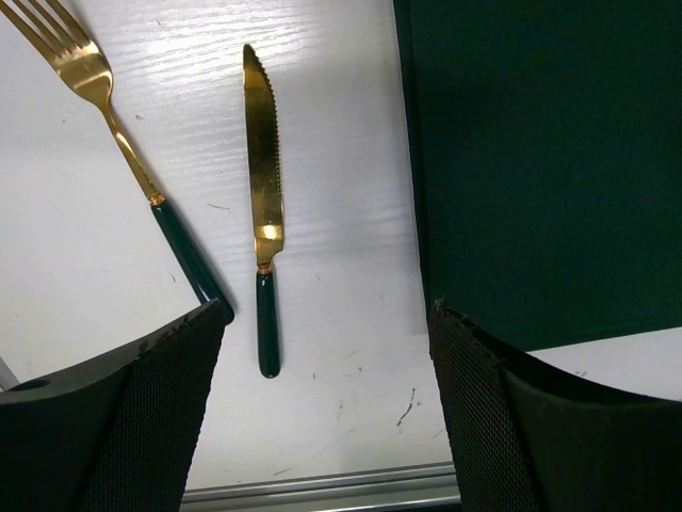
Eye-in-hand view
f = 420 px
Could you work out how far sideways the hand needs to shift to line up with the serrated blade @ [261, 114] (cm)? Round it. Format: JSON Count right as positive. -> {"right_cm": -3}
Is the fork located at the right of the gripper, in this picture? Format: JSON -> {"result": false}
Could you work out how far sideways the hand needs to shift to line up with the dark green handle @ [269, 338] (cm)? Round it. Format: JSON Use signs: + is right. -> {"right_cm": -4}
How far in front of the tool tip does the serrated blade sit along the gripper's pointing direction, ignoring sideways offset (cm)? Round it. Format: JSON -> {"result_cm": 10}
